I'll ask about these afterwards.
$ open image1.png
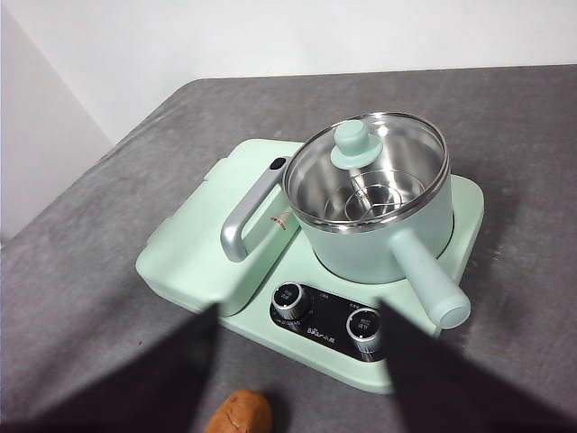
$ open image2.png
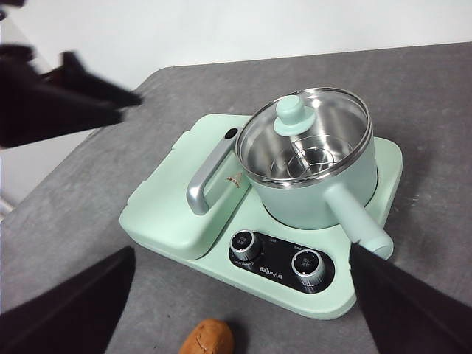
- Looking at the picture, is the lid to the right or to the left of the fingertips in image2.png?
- right
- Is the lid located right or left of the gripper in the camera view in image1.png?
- right
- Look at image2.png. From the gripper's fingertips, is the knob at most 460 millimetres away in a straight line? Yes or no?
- yes
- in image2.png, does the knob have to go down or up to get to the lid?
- up
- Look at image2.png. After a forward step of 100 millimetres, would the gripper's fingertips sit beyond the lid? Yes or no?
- no
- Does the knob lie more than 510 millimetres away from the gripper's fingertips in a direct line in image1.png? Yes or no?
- no
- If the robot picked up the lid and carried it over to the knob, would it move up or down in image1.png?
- down
